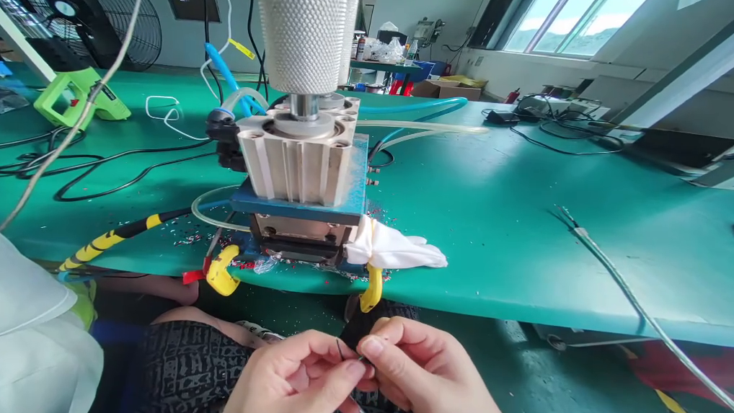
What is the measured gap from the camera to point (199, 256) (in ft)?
0.891

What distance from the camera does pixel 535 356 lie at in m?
1.032

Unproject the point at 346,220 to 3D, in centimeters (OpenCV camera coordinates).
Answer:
(-1.3, 1.1, 13.5)

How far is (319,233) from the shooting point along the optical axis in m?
0.180

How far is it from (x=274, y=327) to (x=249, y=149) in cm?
101.8

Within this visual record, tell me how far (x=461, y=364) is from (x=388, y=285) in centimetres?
9.7

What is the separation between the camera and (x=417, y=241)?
315 mm

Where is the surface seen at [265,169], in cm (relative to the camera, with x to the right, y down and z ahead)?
(-5.3, -2.6, 10.9)

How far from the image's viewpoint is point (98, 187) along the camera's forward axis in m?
0.303

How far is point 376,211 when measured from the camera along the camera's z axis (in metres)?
0.338

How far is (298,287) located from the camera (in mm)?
246

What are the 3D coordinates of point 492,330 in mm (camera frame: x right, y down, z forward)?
(497, 673, 1020)

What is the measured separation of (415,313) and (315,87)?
1.805 ft

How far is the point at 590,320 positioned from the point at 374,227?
0.913 feet

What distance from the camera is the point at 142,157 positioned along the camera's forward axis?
1.206 feet

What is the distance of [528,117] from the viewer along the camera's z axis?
0.977m

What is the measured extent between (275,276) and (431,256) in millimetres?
170
